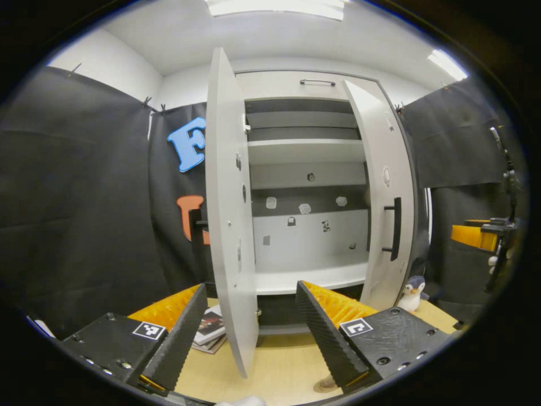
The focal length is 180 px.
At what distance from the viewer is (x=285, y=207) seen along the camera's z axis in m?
0.689

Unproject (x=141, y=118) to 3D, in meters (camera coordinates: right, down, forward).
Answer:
(-0.711, -0.558, 0.719)

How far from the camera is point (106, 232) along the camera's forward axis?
0.518m

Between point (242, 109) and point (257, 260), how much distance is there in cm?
60.2

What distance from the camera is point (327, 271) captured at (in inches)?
20.87

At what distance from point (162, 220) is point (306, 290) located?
0.982 metres

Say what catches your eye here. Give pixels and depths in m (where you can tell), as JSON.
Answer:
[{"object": "white cabinet", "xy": [306, 152], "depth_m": 0.543}, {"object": "penguin toy", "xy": [411, 293]}, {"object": "light wooden table", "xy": [281, 361]}, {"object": "round brownish coaster", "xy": [326, 385]}]

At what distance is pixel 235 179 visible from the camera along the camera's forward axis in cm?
26.8

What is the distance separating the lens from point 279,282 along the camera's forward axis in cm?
47.4

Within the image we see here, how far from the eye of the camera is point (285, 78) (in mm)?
415

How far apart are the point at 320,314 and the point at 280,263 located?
0.594 m

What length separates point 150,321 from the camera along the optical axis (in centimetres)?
6.5

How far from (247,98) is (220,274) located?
0.479 meters

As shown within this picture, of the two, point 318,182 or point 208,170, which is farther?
point 318,182

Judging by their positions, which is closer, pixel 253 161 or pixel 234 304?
pixel 234 304

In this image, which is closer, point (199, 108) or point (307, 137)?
point (307, 137)

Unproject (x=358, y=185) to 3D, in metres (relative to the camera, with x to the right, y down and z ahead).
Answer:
(0.375, -0.082, 0.697)

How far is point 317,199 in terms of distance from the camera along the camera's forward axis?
0.691m
